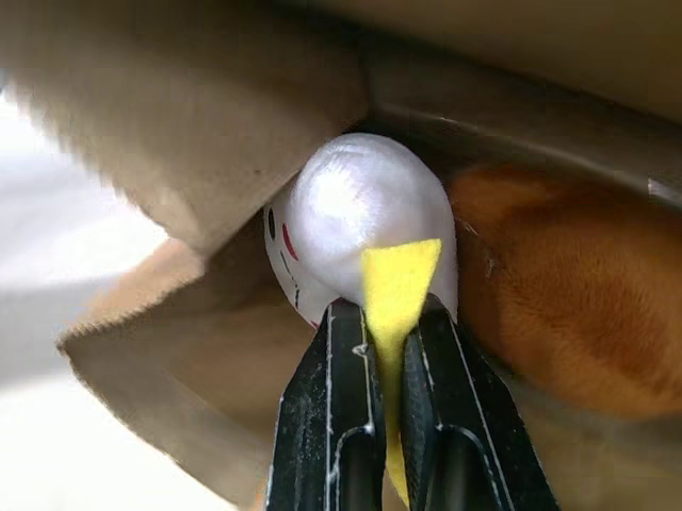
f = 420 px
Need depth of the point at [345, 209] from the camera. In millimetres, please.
80 mm

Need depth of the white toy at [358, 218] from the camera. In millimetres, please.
79 mm

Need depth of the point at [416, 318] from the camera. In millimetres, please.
74 mm

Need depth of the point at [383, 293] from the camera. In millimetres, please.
74 mm

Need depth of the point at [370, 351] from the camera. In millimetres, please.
69 mm

